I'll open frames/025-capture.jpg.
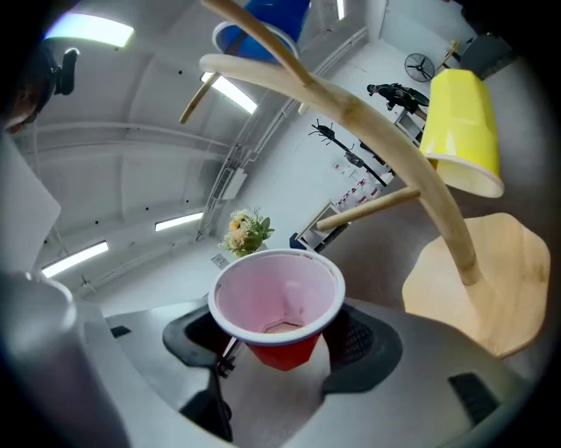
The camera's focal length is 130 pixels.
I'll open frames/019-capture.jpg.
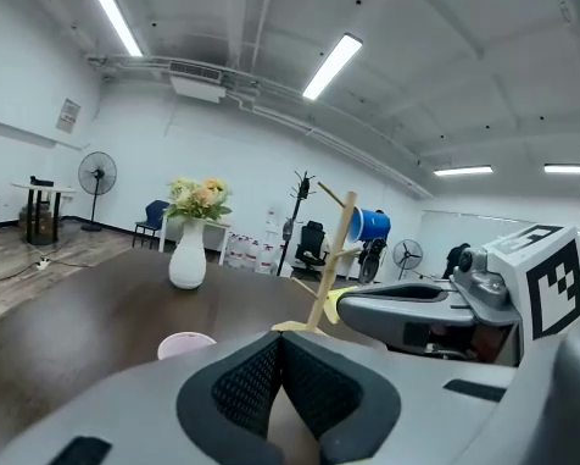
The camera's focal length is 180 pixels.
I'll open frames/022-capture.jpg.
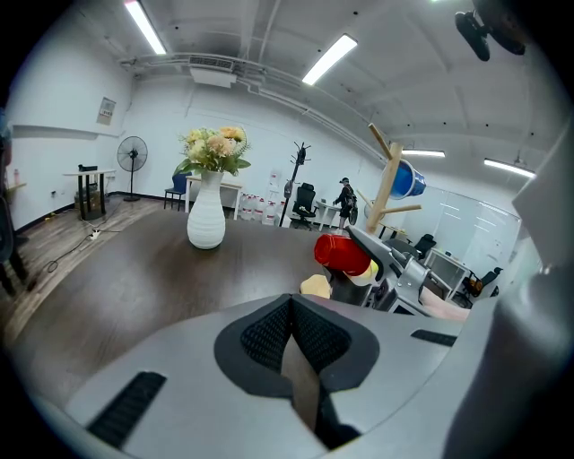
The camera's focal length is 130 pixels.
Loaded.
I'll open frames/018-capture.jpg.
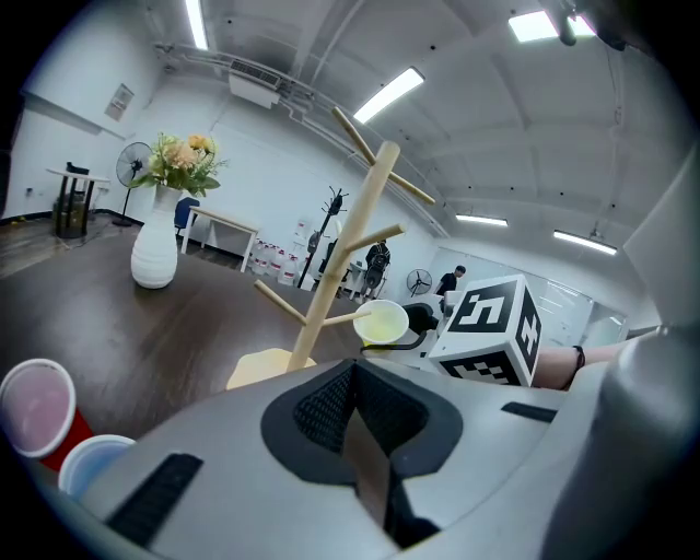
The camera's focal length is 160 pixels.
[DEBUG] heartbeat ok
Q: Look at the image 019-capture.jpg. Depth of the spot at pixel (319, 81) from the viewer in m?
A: 1.89
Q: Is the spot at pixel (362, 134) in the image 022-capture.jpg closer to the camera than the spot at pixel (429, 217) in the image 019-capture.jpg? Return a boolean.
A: True
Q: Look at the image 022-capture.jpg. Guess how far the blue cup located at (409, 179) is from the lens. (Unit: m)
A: 0.19
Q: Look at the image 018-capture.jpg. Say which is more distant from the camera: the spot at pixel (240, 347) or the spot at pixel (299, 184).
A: spot at pixel (299, 184)
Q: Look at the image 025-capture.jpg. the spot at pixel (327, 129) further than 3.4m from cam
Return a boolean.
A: False
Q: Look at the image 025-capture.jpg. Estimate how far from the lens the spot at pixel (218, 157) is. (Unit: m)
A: 2.62
